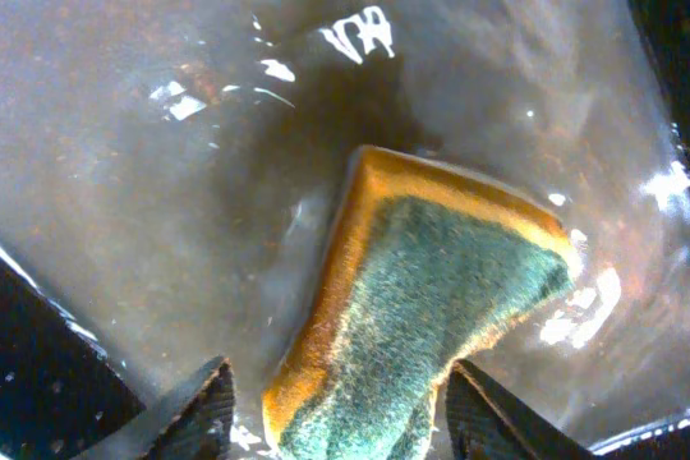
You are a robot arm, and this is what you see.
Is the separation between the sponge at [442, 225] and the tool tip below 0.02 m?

No.

